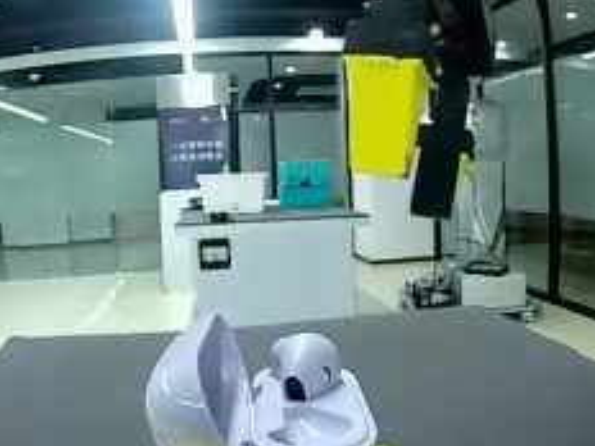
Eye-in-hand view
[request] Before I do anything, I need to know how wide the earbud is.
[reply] 15mm or so.
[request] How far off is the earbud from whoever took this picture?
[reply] It's roughly 111mm from the lens.
